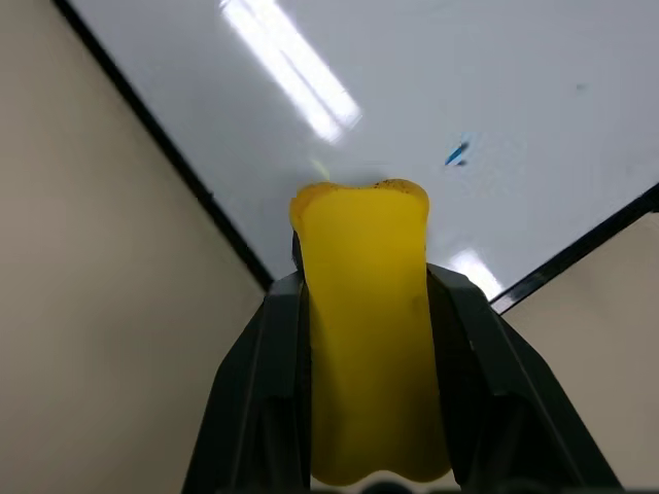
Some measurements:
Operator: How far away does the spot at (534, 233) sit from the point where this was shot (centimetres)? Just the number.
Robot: 11.9
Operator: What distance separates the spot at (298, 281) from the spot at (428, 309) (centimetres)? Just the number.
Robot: 2.8
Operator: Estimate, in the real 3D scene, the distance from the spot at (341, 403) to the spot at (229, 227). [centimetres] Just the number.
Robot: 6.4
